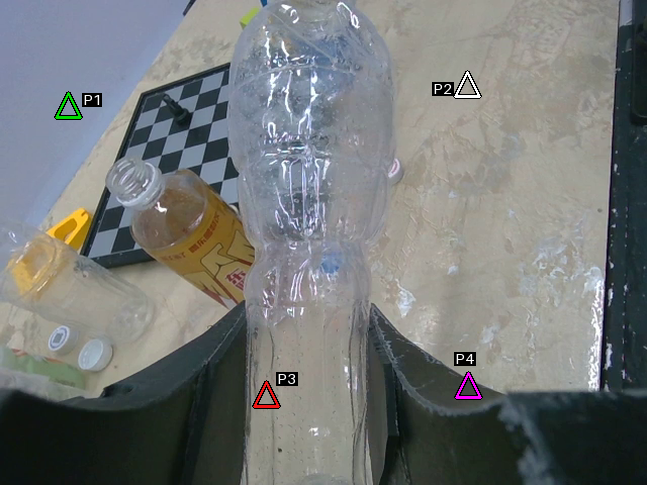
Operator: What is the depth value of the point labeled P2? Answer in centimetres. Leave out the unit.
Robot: 42.2
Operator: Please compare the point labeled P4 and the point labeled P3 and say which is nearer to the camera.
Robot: point labeled P4
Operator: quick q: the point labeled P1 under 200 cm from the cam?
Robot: Yes
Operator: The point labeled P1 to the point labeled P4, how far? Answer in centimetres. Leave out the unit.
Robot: 75.1
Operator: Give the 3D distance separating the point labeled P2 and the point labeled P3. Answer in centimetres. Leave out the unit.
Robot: 41.9
